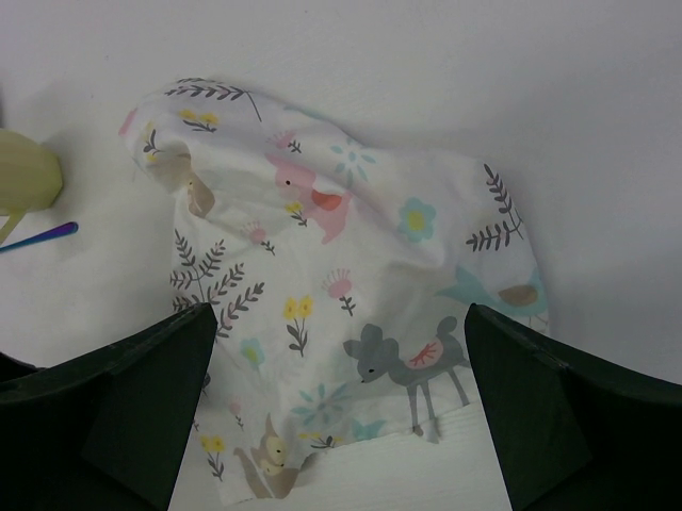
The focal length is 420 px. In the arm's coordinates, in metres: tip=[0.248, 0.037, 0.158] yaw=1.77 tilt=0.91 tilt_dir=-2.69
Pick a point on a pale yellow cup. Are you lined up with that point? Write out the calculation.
Pale yellow cup: at (29, 169)
Going straight down, the gripper lands at: (392, 291)
Error right in the image: about -0.328 m
Error up in the image: about 0.101 m
Image right, in the arm's axes = (cos(yaw), sin(yaw)) = (cos(1.77), sin(1.77)) = (-0.198, 0.980)
Image up, in the arm's axes = (-sin(yaw), cos(yaw)) = (-0.980, -0.198)
Move = error right * image right + error up * image up = -0.328 * (-0.198, 0.980) + 0.101 * (-0.980, -0.198) = (-0.034, -0.341) m
Target = tip + move = (0.248, 0.037) + (-0.034, -0.341) = (0.214, -0.304) m
Distance to move = sqrt((-0.034)^2 + (-0.341)^2) = 0.343 m
Lined up (within 0.02 m)? 0.343 >= 0.02, so no
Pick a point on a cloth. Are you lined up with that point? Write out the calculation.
Cloth: at (261, 170)
Going straight down, the gripper lands at: (392, 291)
Error right in the image: about -0.081 m
Error up in the image: about 0.075 m
Image right, in the arm's axes = (cos(yaw), sin(yaw)) = (cos(1.77), sin(1.77)) = (-0.198, 0.980)
Image up, in the arm's axes = (-sin(yaw), cos(yaw)) = (-0.980, -0.198)
Move = error right * image right + error up * image up = -0.081 * (-0.198, 0.980) + 0.075 * (-0.980, -0.198) = (-0.057, -0.094) m
Target = tip + move = (0.248, 0.037) + (-0.057, -0.094) = (0.191, -0.057) m
Distance to move = sqrt((-0.057)^2 + (-0.094)^2) = 0.110 m
Lined up (within 0.02 m)? 0.110 >= 0.02, so no
